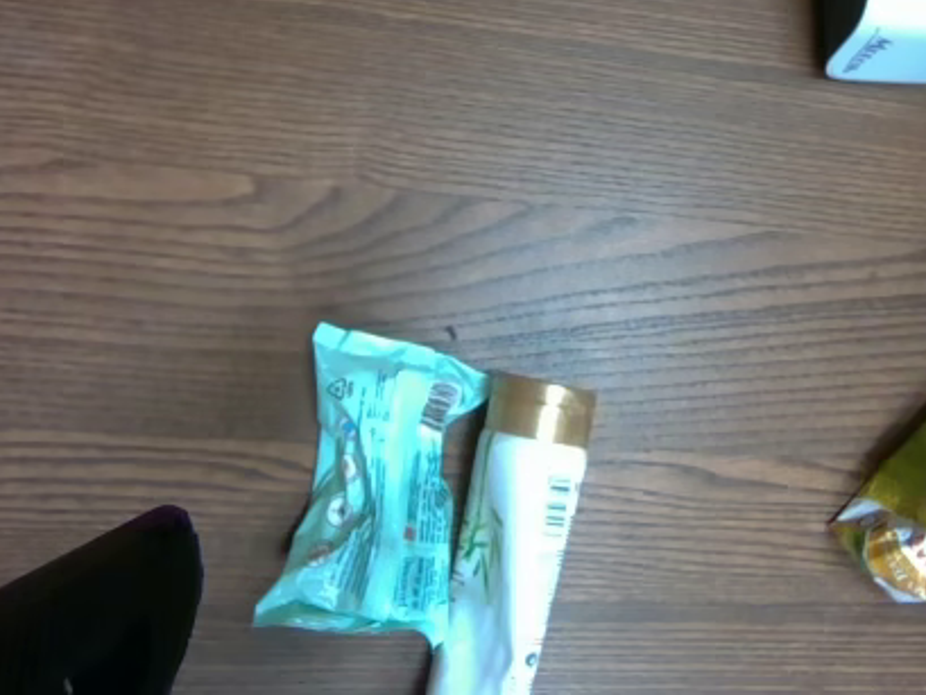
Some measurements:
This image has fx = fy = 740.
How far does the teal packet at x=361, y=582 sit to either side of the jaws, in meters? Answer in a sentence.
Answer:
The horizontal offset in the image from the tool tip to the teal packet at x=361, y=582 is 0.088 meters left.
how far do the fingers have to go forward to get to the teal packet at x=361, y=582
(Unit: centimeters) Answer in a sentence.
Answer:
Ignoring sideways offset, the teal packet at x=361, y=582 is ahead of the fingertips along the tool axis by 14.8 centimeters.
